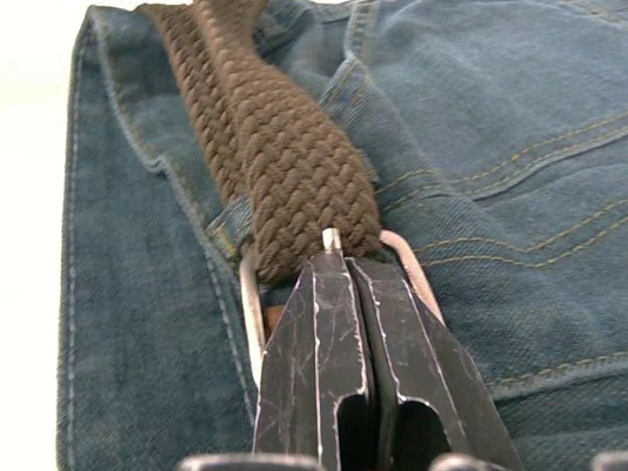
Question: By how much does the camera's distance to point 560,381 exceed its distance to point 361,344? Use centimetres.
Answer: about 3.4 centimetres

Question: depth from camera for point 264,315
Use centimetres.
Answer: about 10.2 centimetres

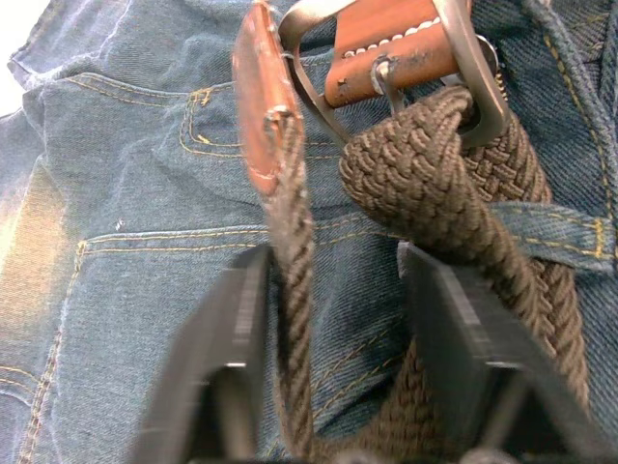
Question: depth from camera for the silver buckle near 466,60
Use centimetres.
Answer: about 7.9 centimetres

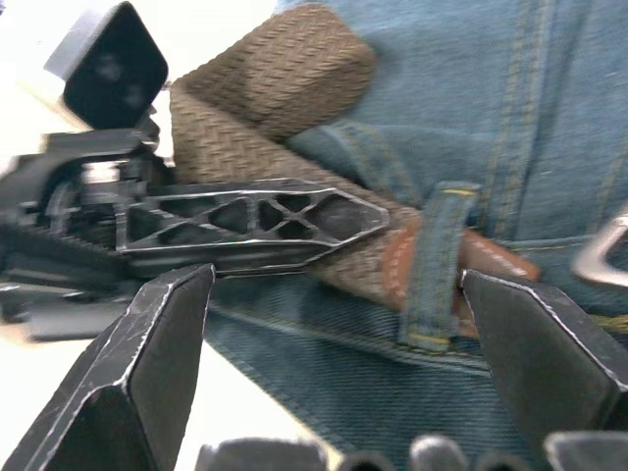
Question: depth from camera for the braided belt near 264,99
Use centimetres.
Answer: about 14.7 centimetres

